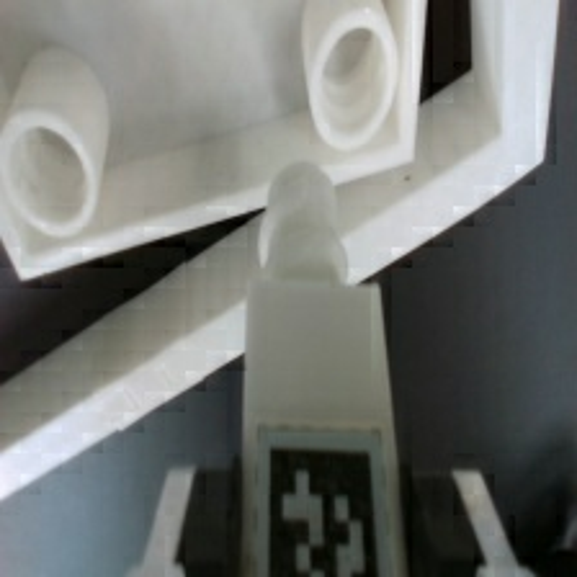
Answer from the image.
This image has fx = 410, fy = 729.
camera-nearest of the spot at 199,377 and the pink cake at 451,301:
not in view
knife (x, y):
not in frame
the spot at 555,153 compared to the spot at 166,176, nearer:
the spot at 166,176
